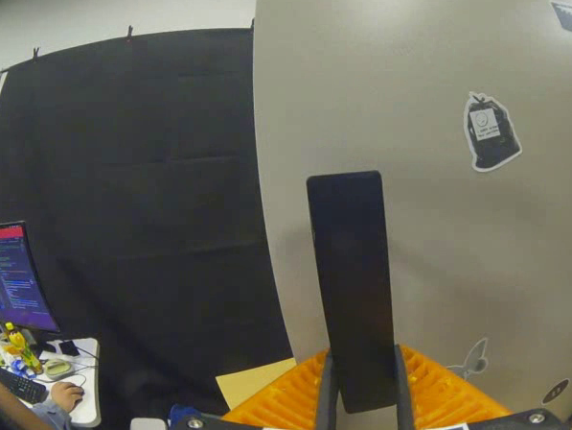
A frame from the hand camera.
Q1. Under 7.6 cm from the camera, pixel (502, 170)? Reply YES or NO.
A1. NO

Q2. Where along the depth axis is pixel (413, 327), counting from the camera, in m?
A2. 0.167 m

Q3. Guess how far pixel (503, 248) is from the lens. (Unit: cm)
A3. 16.3 cm

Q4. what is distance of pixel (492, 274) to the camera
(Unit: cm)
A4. 16.5 cm

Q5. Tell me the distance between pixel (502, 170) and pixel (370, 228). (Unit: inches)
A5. 4.2 in

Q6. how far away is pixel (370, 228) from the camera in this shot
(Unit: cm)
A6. 12.7 cm

